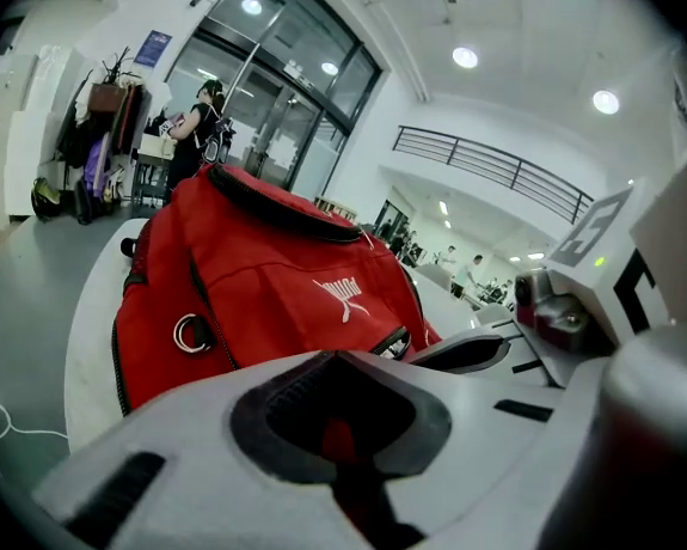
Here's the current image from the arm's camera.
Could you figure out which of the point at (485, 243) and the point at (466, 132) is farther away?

The point at (485, 243).

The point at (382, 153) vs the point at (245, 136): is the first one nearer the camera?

No.

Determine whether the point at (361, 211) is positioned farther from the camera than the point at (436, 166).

Yes.

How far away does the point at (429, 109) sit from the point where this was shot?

~3.47 m.

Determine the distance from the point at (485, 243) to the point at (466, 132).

~3.71 m.

